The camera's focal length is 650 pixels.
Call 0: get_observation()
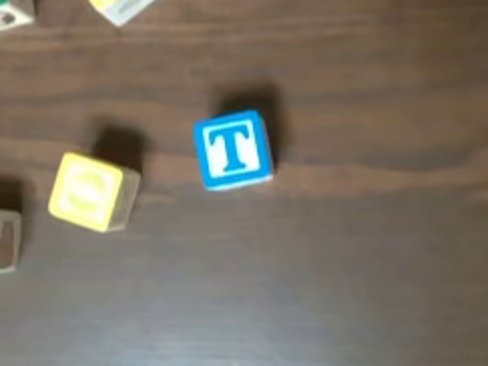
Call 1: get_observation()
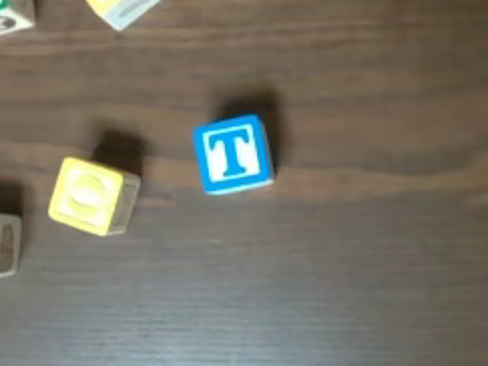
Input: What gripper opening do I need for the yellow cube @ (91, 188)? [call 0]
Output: 1.5 in.
